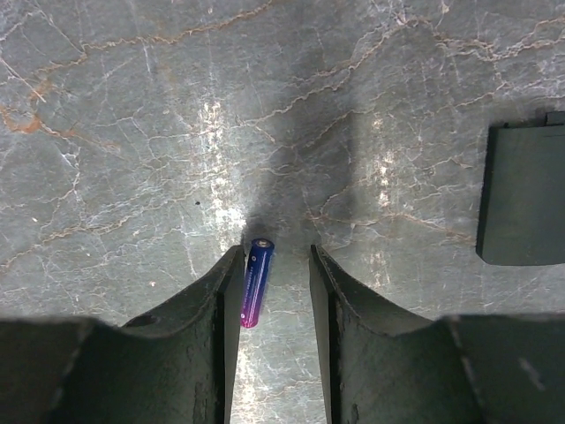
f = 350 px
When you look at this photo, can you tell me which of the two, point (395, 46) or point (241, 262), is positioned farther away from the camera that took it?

Point (241, 262)

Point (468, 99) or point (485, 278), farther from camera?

Point (485, 278)

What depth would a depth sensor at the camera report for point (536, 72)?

Around 0.120m

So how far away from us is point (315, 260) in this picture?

Around 0.131m

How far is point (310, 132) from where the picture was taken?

Around 0.135m

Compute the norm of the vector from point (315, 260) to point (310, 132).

Around 0.050m

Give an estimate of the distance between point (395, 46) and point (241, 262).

Around 0.100m

